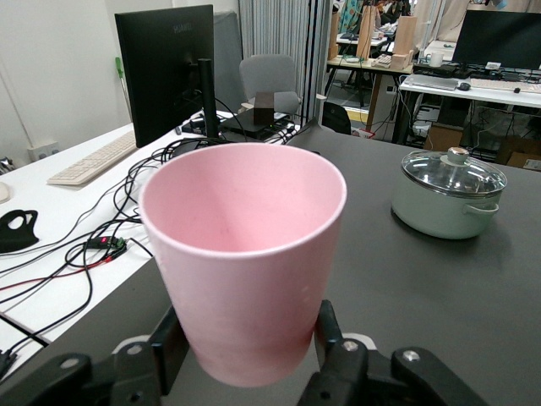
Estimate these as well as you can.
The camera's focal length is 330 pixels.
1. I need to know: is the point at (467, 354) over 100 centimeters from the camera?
no
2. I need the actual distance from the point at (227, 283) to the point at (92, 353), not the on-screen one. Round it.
They're about 58 centimeters apart.
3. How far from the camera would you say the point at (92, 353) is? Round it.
The camera is 54 centimeters from the point at (92, 353).
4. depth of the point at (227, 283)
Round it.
Its depth is about 8 centimeters.
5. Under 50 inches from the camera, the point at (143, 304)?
yes
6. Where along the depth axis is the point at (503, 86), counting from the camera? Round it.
Depth: 208 centimeters.
